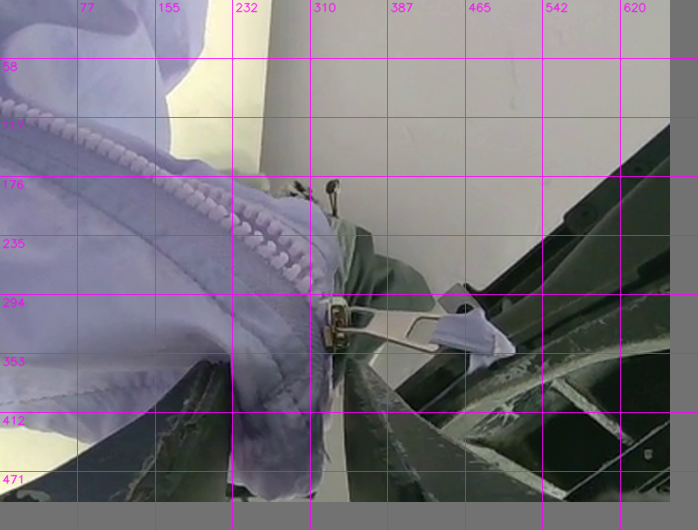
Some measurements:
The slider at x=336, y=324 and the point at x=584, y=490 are 8.9 cm apart.
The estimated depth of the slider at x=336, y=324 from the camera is 13.6 cm.
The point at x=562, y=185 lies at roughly 78.2 cm from the camera.
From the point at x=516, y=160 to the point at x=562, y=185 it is 5.9 cm.
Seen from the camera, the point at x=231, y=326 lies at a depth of 13.4 cm.
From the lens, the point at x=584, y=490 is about 17.5 cm away.
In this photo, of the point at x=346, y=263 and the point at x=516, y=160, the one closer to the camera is the point at x=346, y=263.
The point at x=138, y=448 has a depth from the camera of 8.8 cm.
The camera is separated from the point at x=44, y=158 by 14.2 cm.
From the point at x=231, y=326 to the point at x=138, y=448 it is 4.7 cm.
